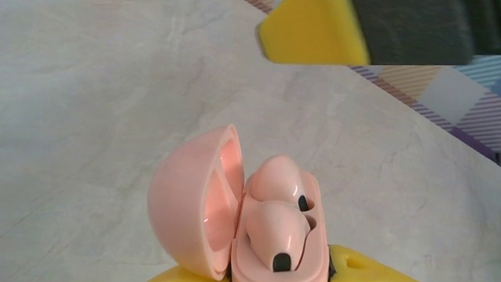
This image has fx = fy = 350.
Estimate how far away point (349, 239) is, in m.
0.341
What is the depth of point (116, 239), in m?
0.255
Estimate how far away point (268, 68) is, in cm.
52.0
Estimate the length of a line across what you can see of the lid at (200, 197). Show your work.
Physical size ≈ 2.1 cm
Opposite edges: (149, 188), (238, 205)
Size in the image = √((238 − 149)² + (205 − 188)²) = 91 px
